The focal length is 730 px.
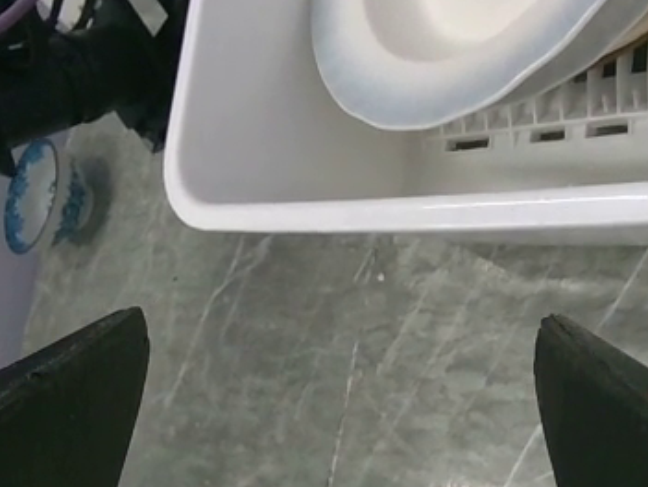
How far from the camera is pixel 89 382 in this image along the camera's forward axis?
0.396 feet

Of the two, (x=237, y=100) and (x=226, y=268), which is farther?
(x=226, y=268)

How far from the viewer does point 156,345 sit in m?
0.628

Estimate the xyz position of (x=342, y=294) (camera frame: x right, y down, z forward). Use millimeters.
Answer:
(13, 33, 480)

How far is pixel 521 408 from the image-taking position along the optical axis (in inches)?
14.64

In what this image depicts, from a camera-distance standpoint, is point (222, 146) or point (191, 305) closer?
point (222, 146)

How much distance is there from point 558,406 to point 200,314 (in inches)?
19.16

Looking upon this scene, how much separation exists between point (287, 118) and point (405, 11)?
7.9 centimetres

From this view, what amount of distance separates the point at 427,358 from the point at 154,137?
0.257 metres

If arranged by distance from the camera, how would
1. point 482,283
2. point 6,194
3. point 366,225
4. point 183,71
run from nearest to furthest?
point 366,225 → point 183,71 → point 482,283 → point 6,194

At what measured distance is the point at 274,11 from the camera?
368 mm

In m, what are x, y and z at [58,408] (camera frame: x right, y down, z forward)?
(-0.039, 0.024, 0.109)

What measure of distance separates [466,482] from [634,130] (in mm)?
203

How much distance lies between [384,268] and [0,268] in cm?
55.0

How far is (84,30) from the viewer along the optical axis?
0.473 metres

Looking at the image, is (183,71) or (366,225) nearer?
(366,225)

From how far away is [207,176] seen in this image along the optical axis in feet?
1.104

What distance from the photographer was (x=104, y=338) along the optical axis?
128mm

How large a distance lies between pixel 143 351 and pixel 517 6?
221mm

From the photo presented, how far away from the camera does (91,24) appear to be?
1.625 feet

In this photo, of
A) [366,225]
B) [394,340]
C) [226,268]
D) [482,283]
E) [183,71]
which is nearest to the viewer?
[366,225]

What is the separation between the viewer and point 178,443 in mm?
581

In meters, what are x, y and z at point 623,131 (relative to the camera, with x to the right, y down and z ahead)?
(0.147, -0.055, 0.348)
